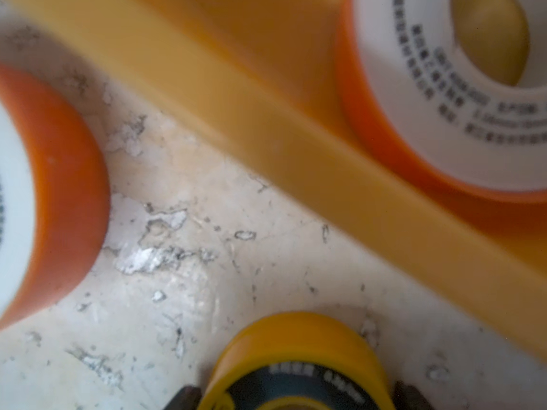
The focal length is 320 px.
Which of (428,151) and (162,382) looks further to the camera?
(162,382)

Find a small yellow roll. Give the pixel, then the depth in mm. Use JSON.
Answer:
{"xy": [299, 348], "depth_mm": 75}

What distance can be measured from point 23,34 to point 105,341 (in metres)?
0.083

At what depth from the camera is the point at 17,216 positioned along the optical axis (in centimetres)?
7.0

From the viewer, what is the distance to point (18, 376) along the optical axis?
99mm

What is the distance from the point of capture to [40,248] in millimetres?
71

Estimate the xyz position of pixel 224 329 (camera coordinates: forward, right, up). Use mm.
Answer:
(94, -14, -34)

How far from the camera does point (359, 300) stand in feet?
0.297

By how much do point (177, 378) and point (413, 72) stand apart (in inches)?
3.85

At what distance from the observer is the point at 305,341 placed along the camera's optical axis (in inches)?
3.06

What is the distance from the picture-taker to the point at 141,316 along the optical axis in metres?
0.095

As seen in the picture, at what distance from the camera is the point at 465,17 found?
8.1 centimetres

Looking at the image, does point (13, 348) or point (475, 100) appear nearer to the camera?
point (475, 100)

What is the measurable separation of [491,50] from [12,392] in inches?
6.46

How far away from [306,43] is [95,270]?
0.084m

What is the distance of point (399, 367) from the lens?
0.299ft

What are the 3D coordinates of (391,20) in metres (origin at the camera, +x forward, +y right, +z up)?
(0.062, 0.022, 0.032)
